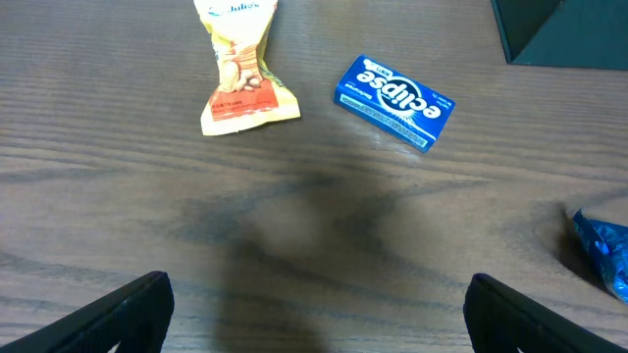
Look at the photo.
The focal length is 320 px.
What 3D move, in the hand's own frame, puts the fingertips on the blue Eclipse gum box at 385,97?

Should be 47 mm to the right, 26 mm up and 146 mm forward.

State the gripper-frame displacement from the fingertips to the yellow-orange snack packet at 251,101.

The move is 42 mm to the left, 24 mm up and 140 mm forward.

